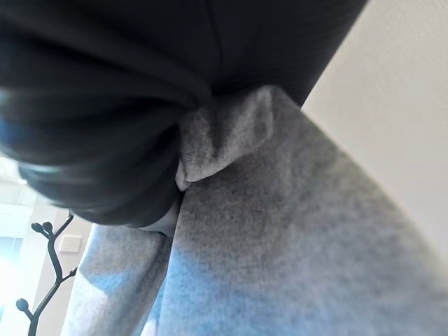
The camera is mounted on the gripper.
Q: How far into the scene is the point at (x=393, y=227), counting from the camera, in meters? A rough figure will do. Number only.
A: 0.07
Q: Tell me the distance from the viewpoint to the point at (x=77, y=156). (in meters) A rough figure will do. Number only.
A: 0.06
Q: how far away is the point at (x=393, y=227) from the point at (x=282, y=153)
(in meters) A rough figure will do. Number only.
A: 0.04
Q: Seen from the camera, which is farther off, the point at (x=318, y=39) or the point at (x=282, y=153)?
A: point at (x=282, y=153)
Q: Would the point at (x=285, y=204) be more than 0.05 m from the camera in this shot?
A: yep
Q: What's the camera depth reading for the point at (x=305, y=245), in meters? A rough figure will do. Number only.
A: 0.08
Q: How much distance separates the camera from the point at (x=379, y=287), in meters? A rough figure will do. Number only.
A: 0.07
